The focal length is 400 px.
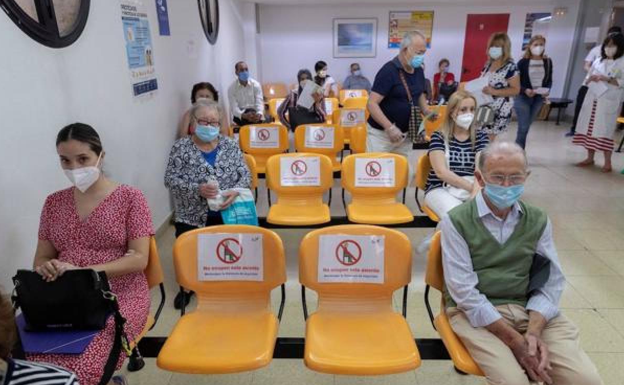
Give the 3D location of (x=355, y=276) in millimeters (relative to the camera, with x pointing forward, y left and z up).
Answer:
(1916, -211, -407)

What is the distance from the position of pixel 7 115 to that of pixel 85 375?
4.32 feet

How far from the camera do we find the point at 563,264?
320 cm

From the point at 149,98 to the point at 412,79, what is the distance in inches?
90.9

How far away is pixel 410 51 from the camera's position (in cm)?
316

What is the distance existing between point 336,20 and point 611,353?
356 inches

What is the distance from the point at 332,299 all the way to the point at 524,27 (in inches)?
404

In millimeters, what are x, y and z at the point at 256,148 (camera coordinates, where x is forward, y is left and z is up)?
(4381, 607, 481)

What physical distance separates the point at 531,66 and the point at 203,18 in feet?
14.9

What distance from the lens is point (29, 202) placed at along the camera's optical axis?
2.09 m

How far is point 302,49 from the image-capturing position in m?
9.87

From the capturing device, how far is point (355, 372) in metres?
1.56

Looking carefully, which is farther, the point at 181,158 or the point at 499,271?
the point at 181,158

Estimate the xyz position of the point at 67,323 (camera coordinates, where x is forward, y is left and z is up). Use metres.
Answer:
(1.50, 0.92, -0.49)

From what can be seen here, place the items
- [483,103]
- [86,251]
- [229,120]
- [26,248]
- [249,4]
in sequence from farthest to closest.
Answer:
[249,4], [229,120], [483,103], [26,248], [86,251]

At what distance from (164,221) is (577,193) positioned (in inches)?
187

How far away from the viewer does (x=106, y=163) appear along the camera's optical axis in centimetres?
282

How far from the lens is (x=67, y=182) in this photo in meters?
2.41

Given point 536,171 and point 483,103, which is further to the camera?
point 536,171

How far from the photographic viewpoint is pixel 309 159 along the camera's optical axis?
10.5 ft

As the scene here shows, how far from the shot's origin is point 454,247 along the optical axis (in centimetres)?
169

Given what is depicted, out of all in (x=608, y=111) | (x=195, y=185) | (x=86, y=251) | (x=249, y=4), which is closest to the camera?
(x=86, y=251)
